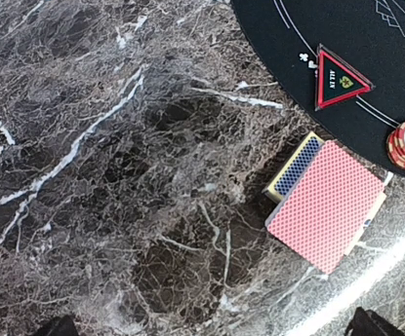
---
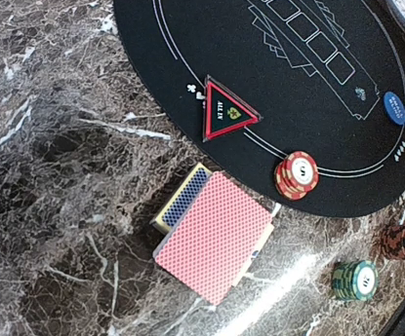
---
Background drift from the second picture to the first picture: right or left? right
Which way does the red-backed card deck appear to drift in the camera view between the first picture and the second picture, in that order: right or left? left
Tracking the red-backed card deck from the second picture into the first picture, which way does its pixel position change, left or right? right
